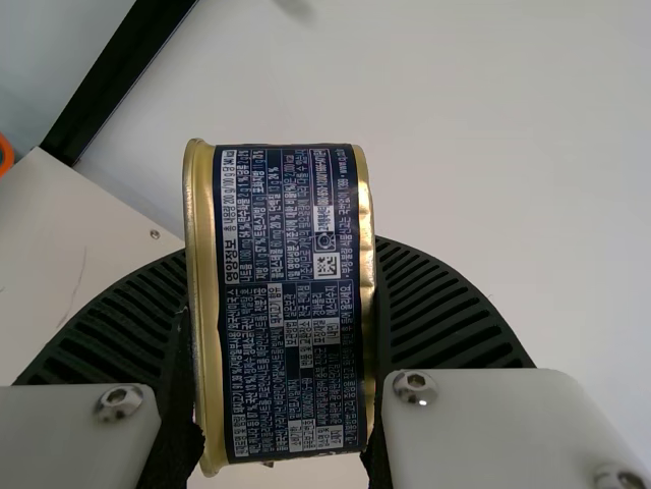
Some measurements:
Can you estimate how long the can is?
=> 3.2 inches
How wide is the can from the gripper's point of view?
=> 1.8 inches
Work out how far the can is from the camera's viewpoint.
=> 4.0 inches
